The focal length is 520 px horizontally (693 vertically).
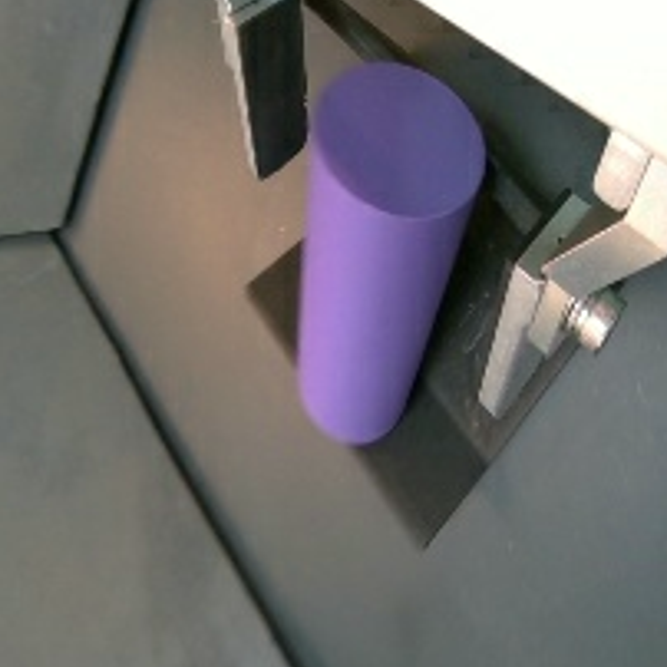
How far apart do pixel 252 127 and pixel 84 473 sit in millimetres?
239

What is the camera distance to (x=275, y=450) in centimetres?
29.0

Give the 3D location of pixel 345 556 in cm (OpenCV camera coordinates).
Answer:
(0.6, 8.8, 26.9)

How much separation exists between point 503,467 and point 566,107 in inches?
4.46

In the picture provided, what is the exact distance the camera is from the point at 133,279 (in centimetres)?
34.6

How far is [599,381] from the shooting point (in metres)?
0.197

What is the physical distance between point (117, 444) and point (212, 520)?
0.071m

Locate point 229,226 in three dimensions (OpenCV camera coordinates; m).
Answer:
(-0.059, -0.046, 0.296)

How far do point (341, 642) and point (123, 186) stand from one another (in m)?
0.252

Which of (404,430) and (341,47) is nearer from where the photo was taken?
(404,430)

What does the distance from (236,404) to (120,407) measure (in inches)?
3.46

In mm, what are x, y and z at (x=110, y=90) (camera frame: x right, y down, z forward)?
(-145, -119, 343)

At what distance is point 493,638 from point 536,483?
6.0 cm

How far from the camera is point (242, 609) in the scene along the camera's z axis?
0.963 feet

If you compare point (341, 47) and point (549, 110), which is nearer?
point (549, 110)

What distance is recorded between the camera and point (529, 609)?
0.218m

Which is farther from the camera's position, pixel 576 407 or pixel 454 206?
pixel 576 407

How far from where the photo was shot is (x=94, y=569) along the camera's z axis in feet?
0.993

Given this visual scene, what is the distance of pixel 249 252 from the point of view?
0.950 ft

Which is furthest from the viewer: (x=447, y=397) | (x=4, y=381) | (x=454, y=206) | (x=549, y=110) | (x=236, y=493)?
(x=4, y=381)

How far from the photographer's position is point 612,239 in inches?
3.65

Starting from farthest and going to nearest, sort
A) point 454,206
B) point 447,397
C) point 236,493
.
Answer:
point 236,493, point 447,397, point 454,206

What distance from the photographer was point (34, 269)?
377 mm
